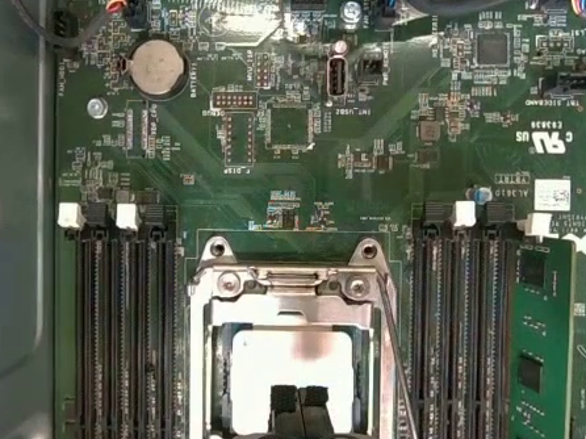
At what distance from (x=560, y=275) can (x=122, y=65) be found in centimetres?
16.6

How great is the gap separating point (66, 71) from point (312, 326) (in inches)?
5.18

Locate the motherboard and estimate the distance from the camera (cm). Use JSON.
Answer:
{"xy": [288, 121], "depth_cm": 19.2}

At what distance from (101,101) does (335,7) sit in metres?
0.093

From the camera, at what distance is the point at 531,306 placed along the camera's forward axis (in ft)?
0.577

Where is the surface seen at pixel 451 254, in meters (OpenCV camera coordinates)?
(0.057, 0.012, 0.190)

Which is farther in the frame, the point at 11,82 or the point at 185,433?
the point at 185,433

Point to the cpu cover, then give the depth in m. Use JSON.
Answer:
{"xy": [296, 283], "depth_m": 0.188}

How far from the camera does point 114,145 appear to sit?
19.2cm

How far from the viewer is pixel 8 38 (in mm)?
164

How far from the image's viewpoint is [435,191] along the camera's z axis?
0.632 ft

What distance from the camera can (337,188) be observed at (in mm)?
193

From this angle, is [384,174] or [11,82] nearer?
[11,82]

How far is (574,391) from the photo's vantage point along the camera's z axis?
19.5cm

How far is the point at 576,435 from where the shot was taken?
19.6 cm

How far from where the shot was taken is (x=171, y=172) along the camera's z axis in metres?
0.193

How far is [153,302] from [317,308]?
0.061 meters

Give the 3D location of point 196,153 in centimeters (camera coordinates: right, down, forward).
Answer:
(-3.6, -2.5, 19.2)
